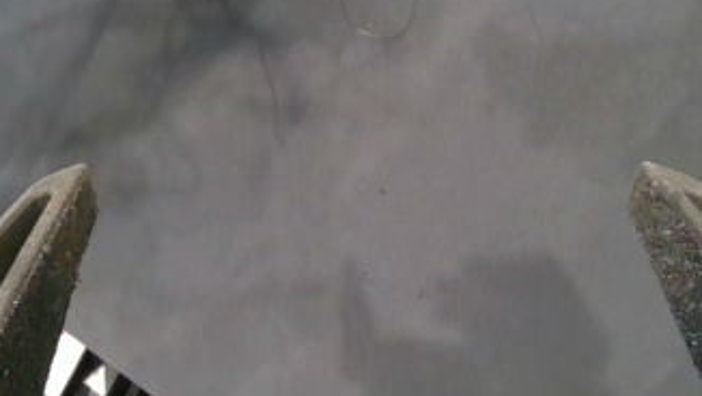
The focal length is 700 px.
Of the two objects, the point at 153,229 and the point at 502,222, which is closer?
the point at 502,222

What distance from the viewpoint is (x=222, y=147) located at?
1.295 ft

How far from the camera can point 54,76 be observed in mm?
420

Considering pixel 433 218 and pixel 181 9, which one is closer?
pixel 433 218

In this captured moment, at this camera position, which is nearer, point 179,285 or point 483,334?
point 483,334

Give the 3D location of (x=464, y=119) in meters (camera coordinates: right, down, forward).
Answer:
(0.058, -0.040, 0.369)

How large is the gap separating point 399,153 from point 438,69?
0.158 ft

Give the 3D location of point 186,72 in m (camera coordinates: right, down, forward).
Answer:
(-0.096, -0.073, 0.402)

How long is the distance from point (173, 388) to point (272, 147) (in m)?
0.148

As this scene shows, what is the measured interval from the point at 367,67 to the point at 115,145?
0.156m

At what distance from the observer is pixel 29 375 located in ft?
0.304

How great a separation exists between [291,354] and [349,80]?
15.2 cm

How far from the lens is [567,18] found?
14.26 inches

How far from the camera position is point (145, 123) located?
1.330ft

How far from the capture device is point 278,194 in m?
0.386

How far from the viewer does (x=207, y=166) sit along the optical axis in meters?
0.396

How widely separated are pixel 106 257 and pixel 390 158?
6.98 inches

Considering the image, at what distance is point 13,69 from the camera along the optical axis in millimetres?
426

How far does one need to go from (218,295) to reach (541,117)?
19.7 cm

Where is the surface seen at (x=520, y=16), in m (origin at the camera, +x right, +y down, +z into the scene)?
(0.085, -0.093, 0.367)

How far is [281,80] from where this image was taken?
1.281ft
